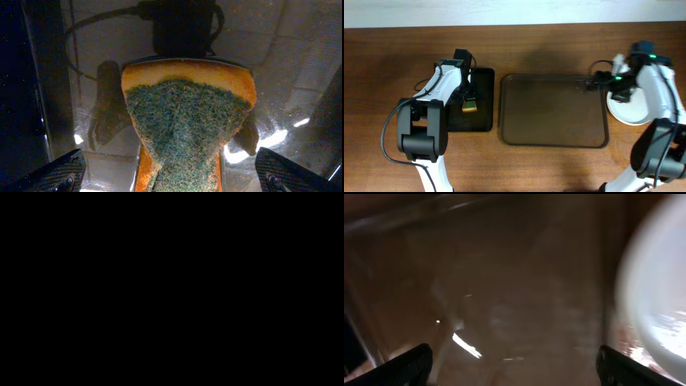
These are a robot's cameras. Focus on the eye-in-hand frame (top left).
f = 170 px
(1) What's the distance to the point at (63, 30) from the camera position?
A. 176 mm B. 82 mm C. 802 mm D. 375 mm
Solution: B.
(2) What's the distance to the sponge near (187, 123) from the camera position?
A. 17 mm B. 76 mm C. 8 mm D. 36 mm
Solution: B.
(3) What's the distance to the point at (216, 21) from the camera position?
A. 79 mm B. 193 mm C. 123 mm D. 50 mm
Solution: A.
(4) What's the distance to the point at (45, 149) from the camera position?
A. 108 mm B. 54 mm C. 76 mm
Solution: A.
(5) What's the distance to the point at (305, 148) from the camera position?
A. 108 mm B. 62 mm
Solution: A.
